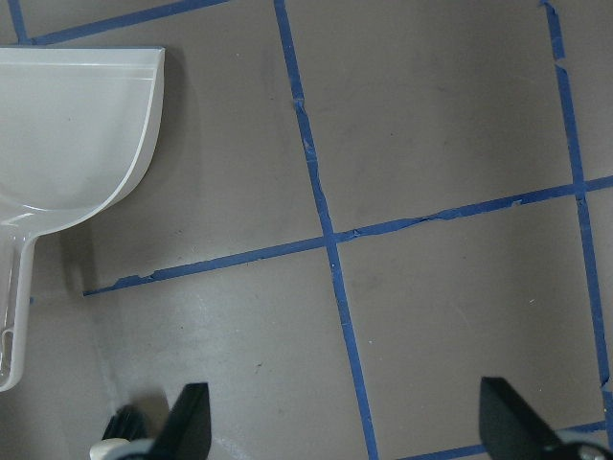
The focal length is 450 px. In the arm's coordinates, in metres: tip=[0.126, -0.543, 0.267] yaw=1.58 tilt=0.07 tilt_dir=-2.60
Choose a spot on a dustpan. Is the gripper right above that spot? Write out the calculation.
Dustpan: at (81, 109)
Spot straight below the gripper: (332, 275)
Error right in the picture ≈ -0.234 m
Error up in the picture ≈ 0.162 m
Picture right, in the arm's axes = (cos(yaw), sin(yaw)) = (cos(1.58), sin(1.58)) = (-0.009, 1.000)
Picture up, in the arm's axes = (-sin(yaw), cos(yaw)) = (-1.000, -0.009)
Move = error right * picture right + error up * picture up = -0.234 * (-0.009, 1.000) + 0.162 * (-1.000, -0.009) = (-0.160, -0.235) m
Target = tip + move = (0.126, -0.543) + (-0.160, -0.235) = (-0.034, -0.778) m
Distance to move = sqrt((-0.160)^2 + (-0.235)^2) = 0.284 m
Lined up (within 0.02 m)? 0.284 >= 0.02, so no
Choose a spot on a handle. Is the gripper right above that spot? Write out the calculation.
Handle: at (15, 246)
Spot straight below the gripper: (332, 275)
Error right in the picture ≈ -0.271 m
Error up in the picture ≈ 0.037 m
Picture right, in the arm's axes = (cos(yaw), sin(yaw)) = (cos(1.58), sin(1.58)) = (-0.009, 1.000)
Picture up, in the arm's axes = (-sin(yaw), cos(yaw)) = (-1.000, -0.009)
Move = error right * picture right + error up * picture up = -0.271 * (-0.009, 1.000) + 0.037 * (-1.000, -0.009) = (-0.035, -0.271) m
Target = tip + move = (0.126, -0.543) + (-0.035, -0.271) = (0.091, -0.814) m
Distance to move = sqrt((-0.035)^2 + (-0.271)^2) = 0.273 m
Lined up (within 0.02 m)? 0.273 >= 0.02, so no
